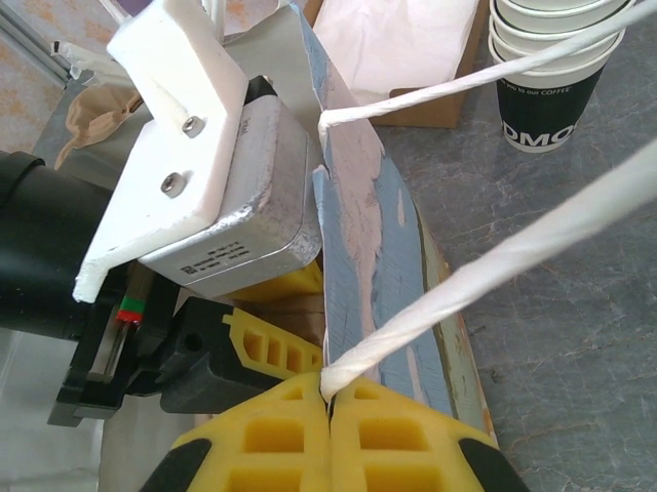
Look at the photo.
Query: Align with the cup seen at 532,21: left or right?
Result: right
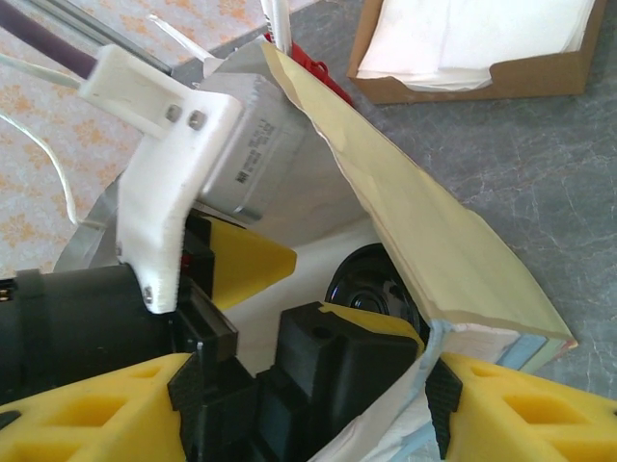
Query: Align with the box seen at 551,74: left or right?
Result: right
